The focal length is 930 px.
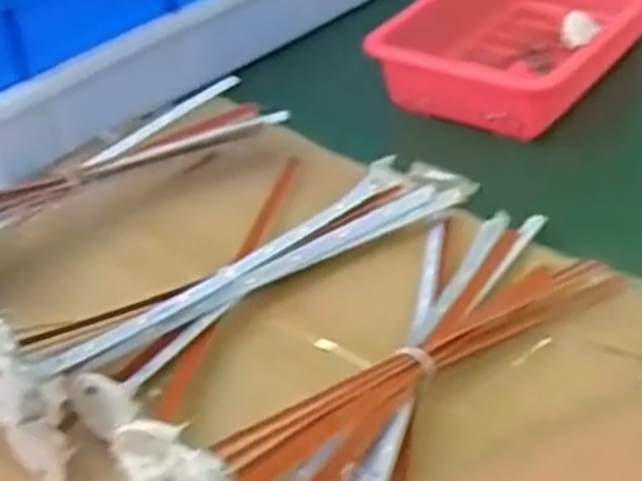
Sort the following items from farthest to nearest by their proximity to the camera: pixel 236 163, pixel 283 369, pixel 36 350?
pixel 236 163
pixel 283 369
pixel 36 350

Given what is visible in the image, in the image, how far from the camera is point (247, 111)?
2.352 ft

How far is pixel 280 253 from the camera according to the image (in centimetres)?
57.9

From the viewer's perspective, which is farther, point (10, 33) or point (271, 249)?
point (10, 33)

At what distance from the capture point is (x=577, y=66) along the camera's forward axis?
2.390ft

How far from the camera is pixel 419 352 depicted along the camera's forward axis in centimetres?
48.7

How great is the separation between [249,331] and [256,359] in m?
0.018

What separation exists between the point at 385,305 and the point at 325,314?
4.0cm

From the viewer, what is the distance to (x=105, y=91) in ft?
2.514

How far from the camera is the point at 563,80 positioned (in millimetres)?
725

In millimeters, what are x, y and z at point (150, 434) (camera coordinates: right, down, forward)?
(-86, 99, 470)

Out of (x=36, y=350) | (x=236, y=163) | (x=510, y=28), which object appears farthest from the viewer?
(x=510, y=28)

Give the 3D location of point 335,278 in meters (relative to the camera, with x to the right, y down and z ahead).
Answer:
(0.009, 0.024, 0.584)

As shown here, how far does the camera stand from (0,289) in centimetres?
62.7

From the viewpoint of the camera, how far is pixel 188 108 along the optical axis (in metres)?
0.734

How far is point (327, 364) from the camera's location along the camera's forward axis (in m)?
0.548

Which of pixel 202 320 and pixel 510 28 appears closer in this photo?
pixel 202 320

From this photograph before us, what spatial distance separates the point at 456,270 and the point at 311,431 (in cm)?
16.3

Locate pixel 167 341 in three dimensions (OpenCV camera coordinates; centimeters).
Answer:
(-8.6, 5.7, 52.6)

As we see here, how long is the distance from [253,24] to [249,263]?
1.129ft

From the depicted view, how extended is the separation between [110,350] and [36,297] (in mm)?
161

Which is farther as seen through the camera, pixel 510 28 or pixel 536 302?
pixel 510 28

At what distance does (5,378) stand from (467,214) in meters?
0.320
